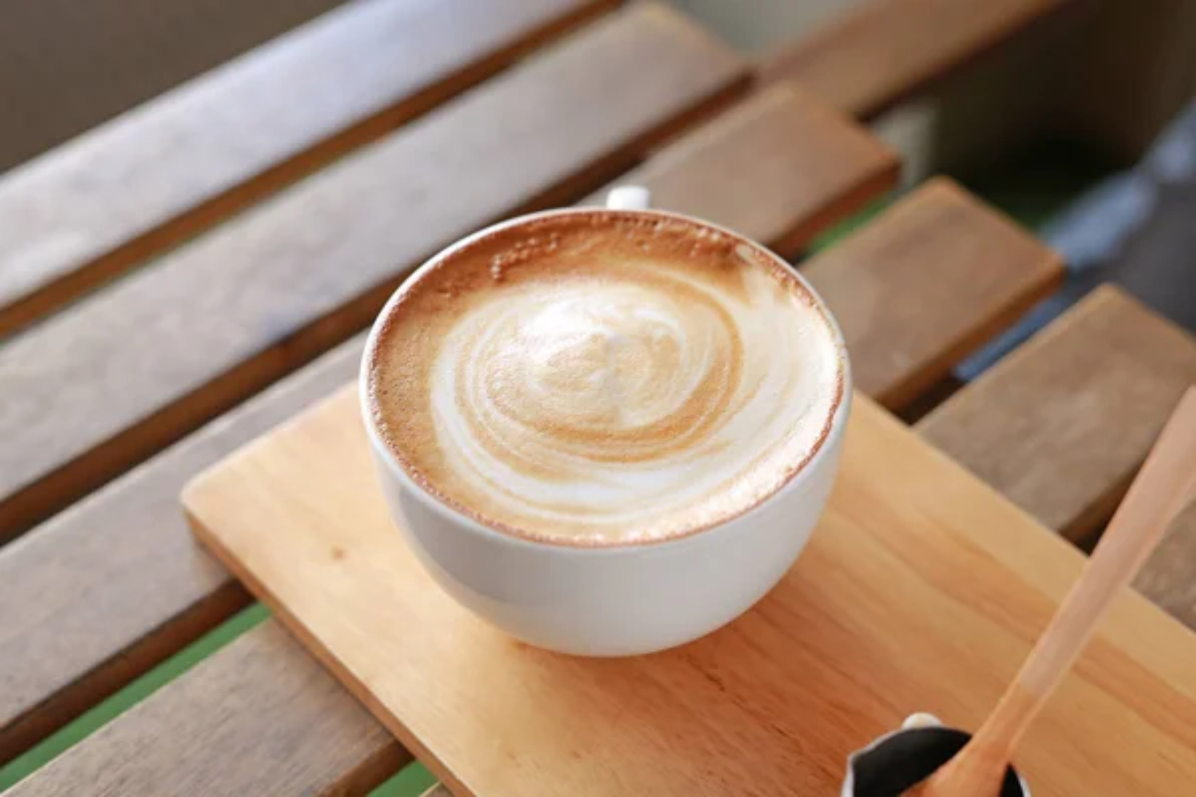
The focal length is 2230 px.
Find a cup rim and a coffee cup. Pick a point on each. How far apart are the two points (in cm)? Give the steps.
Cup rim: pixel (616, 544), depth ≈ 48.7 cm
Coffee cup: pixel (616, 558), depth ≈ 48.7 cm
Difference across the image ≈ 0.3 cm
Depth difference = 48.7 - 48.7 = 0.0 cm
Distance = √(difference across the image² + depth difference²) = √(0.3² + 0.0²) = 0.3 cm
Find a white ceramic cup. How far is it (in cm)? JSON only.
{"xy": [612, 574], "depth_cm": 49.0}
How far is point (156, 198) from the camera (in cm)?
69.4
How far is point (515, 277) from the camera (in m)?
0.555
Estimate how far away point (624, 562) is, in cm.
48.8
